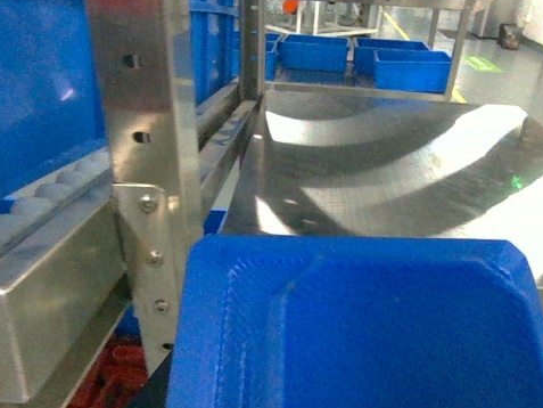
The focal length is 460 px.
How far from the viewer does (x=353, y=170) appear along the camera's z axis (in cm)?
66.9

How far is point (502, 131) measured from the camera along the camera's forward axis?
84.4cm

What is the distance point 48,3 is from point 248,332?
1.414 feet

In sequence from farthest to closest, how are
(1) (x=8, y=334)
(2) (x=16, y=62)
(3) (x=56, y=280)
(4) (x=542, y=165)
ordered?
(4) (x=542, y=165) → (2) (x=16, y=62) → (3) (x=56, y=280) → (1) (x=8, y=334)

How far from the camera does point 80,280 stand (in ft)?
1.00

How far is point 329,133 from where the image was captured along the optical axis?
80.5cm

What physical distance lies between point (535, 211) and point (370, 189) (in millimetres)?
212

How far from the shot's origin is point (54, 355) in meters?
0.27

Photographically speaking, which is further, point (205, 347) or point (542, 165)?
point (542, 165)

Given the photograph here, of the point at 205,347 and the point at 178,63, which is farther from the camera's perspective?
the point at 178,63

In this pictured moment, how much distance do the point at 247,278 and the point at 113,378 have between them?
2.758 feet

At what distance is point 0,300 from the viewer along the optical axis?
0.23 m

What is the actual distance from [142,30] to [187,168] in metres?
0.10

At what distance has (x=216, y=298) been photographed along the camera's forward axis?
0.07 m

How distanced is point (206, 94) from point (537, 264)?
598mm

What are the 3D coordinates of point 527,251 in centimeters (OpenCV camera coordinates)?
(28.3, 5.2, 49.3)

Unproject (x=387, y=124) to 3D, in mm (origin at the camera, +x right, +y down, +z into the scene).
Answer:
(218, -148, 861)

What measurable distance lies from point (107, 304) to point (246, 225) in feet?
0.65

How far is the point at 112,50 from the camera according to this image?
284 millimetres

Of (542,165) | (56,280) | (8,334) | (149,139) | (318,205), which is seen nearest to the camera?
(8,334)

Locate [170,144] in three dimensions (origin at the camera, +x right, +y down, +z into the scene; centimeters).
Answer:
(-6.9, -4.1, 32.0)

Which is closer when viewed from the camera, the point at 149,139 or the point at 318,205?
the point at 149,139

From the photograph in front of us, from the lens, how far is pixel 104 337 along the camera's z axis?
0.34 m
